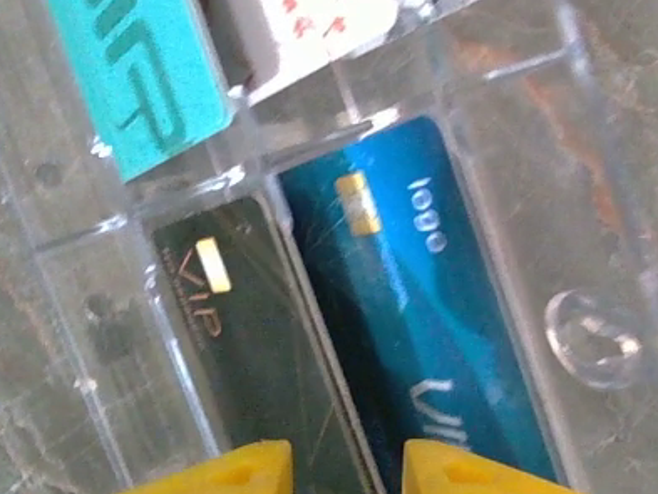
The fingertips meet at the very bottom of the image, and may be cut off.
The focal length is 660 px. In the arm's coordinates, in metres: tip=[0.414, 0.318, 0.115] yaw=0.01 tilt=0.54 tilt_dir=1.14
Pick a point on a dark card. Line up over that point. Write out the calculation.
Dark card: pixel (246, 334)
Spot straight below the gripper: (321, 430)
Error right in the image ≈ -0.011 m
Error up in the image ≈ 0.015 m
Image right, in the arm's axes = (cos(yaw), sin(yaw)) = (cos(0.01), sin(0.01)) = (1.000, 0.010)
Image up, in the arm's axes = (-sin(yaw), cos(yaw)) = (-0.010, 1.000)
Move = error right × image right + error up × image up = -0.011 × (1.000, 0.010) + 0.015 × (-0.010, 1.000) = (-0.011, 0.015) m
Target = tip + move = (0.414, 0.318) + (-0.011, 0.015) = (0.403, 0.333) m
Length of the move = √((-0.011)² + 0.015²) = 0.019 m
Lined up before the move (within 0.02 m)? 0.019 < 0.02, so yes
